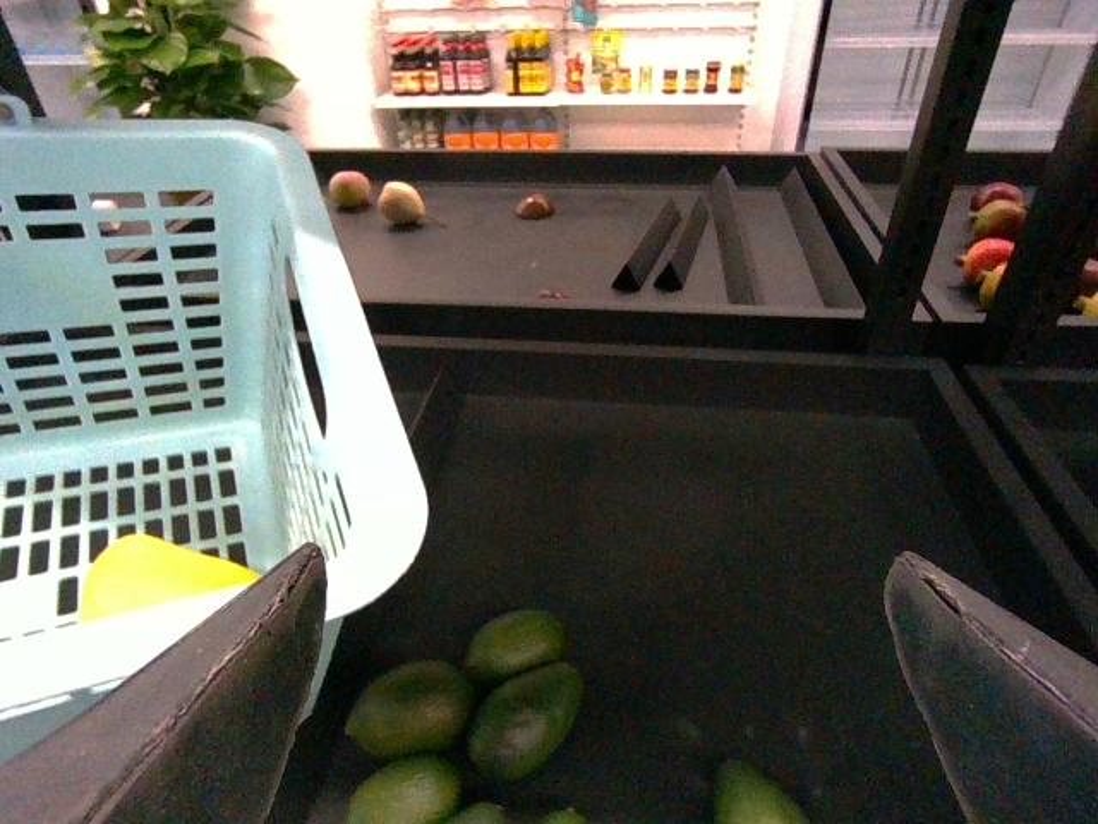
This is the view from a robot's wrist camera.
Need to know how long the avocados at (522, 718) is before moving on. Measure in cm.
approx. 9.4 cm
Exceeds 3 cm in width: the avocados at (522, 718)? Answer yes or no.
yes
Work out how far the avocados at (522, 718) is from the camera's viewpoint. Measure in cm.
approx. 45.7 cm
